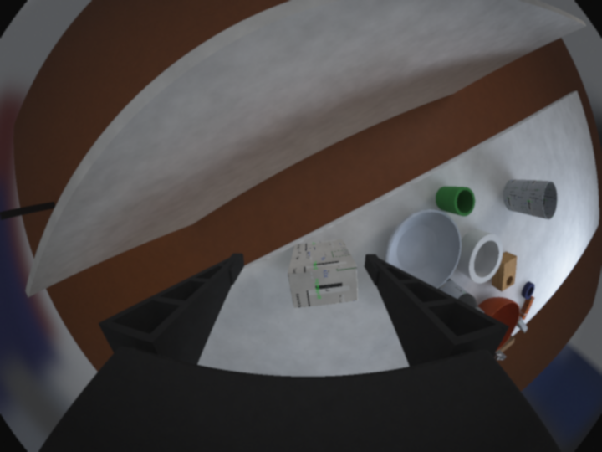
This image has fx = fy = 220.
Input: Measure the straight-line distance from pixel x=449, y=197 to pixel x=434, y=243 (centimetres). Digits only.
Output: 10
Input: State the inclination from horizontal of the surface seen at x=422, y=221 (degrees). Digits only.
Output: 34
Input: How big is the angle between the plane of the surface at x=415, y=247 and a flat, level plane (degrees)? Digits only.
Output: 0
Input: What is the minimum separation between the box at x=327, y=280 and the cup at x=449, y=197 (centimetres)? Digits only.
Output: 19
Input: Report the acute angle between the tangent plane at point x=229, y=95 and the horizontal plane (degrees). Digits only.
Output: 90
